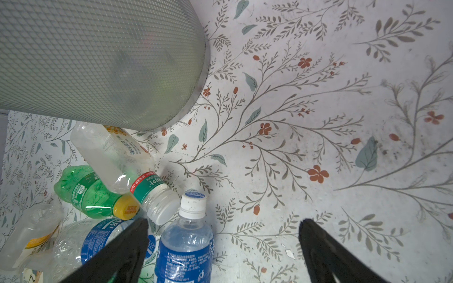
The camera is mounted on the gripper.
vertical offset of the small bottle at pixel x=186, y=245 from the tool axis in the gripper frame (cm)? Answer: Move the gripper 8.2 centimeters down.
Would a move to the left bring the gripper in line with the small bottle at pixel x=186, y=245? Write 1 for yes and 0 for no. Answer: 1
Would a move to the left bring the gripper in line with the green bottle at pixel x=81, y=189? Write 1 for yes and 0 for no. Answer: 1
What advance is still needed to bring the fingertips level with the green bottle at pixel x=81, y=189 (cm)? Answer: Something like 12.0 centimeters.
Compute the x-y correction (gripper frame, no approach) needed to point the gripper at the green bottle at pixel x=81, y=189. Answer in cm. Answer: Move 21.4 centimeters left and 8.4 centimeters down.
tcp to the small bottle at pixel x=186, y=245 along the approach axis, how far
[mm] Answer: About 40 millimeters.
